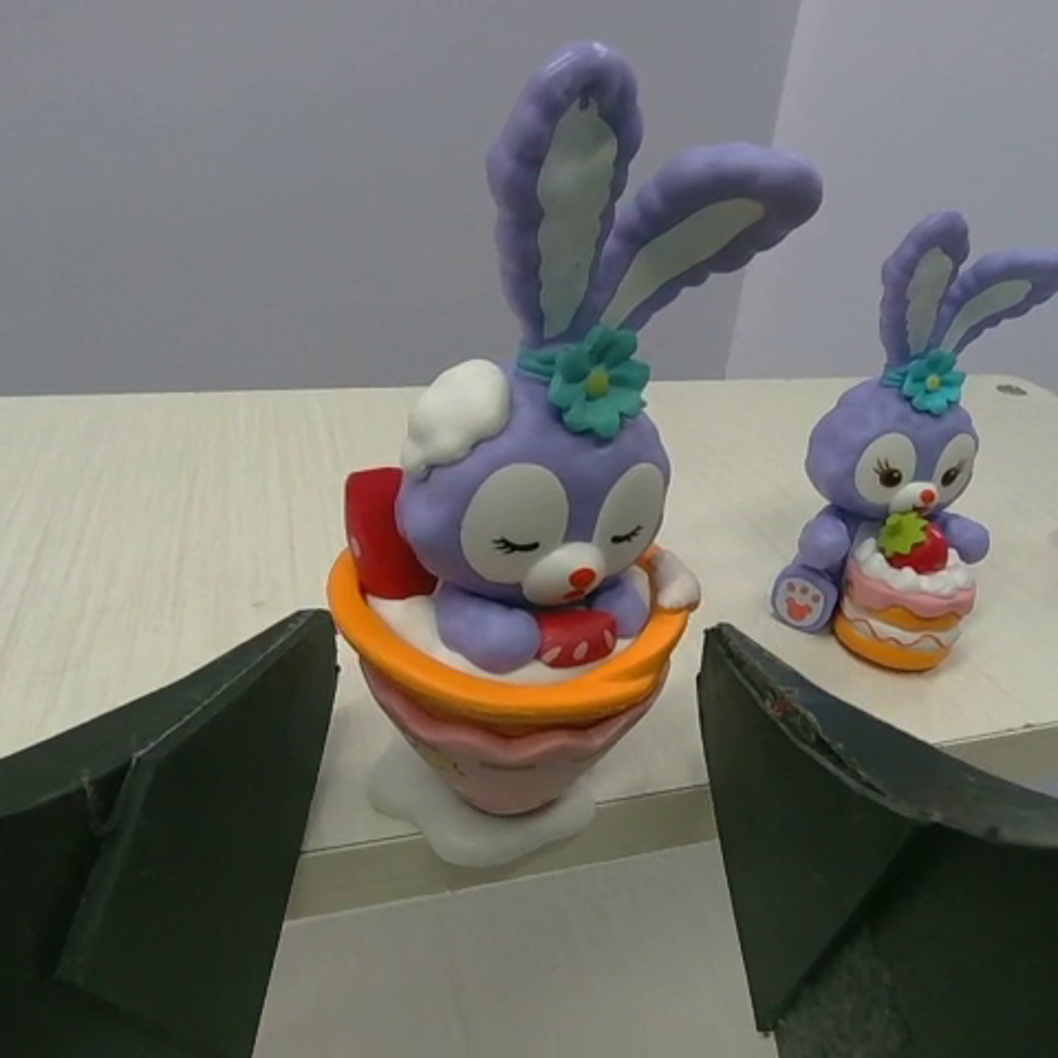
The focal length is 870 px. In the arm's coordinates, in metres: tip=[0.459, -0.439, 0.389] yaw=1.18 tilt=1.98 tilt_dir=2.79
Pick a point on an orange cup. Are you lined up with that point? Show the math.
Orange cup: at (525, 596)
Spot straight below the gripper: (503, 732)
Offset right in the image ≈ 0.000 m
Offset up in the image ≈ -0.027 m (measured in the arm's xy plane; from this camera angle, the point appears above the landing spot)
Image right, in the arm's axes = (cos(yaw), sin(yaw)) = (cos(1.18), sin(1.18)) = (0.381, 0.925)
Image up, in the arm's axes = (-sin(yaw), cos(yaw)) = (-0.925, 0.381)
Move = offset right × image right + offset up × image up = 0.000 × (0.381, 0.925) + (-0.027) × (-0.925, 0.381) = (0.025, -0.010) m
New position = tip + move = (0.459, -0.439) + (0.025, -0.010) = (0.484, -0.449) m
Distance to move = √(0.025² + (-0.010)²) = 0.027 m
Lined up (within 0.02 m)? 0.027 ≥ 0.02, so no
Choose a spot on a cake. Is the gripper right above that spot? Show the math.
Cake: at (895, 497)
Spot straight below the gripper: (503, 732)
Offset right in the image ≈ 0.076 m
Offset up in the image ≈ 0.039 m
Image right, in the arm's axes = (cos(yaw), sin(yaw)) = (cos(1.18), sin(1.18)) = (0.381, 0.925)
Image up, in the arm's axes = (-sin(yaw), cos(yaw)) = (-0.925, 0.381)
Move = offset right × image right + offset up × image up = 0.076 × (0.381, 0.925) + 0.039 × (-0.925, 0.381) = (-0.007, 0.085) m
New position = tip + move = (0.459, -0.439) + (-0.007, 0.085) = (0.452, -0.354) m
Distance to move = √((-0.007)² + 0.085²) = 0.085 m
Lined up (within 0.02 m)? 0.085 ≥ 0.02, so no
